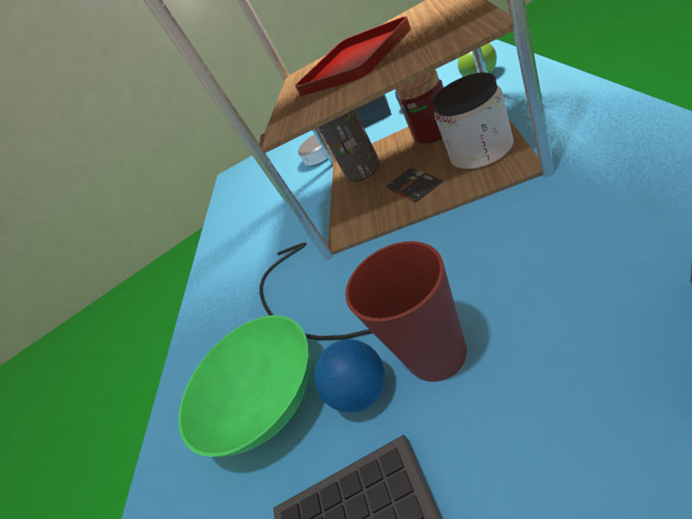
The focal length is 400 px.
How far is the card at (413, 184) away from the jar at (350, 146)? Answer: 12.4 cm
Which sits closer to the camera, the card at (413, 184) or the point at (376, 278), in this frame? Answer: the point at (376, 278)
Find which of the point at (402, 120) and the jar at (350, 146) lies farther from the camera. Answer: the point at (402, 120)
depth of the point at (128, 475) relative to the point at (374, 202), how much more Answer: 100.3 cm
depth of the point at (222, 329) Answer: 58.6 cm
